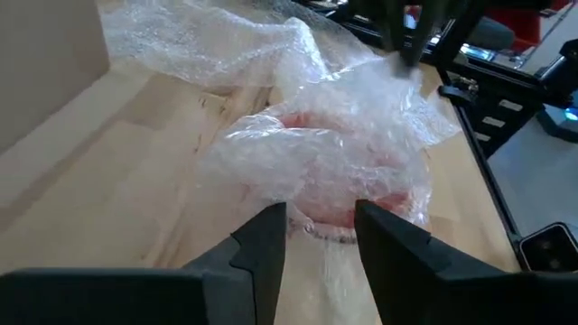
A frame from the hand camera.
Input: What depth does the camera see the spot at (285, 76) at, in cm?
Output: ~36.4 cm
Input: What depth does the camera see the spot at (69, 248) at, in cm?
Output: ~19.0 cm
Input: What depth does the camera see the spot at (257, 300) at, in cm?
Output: ~7.2 cm
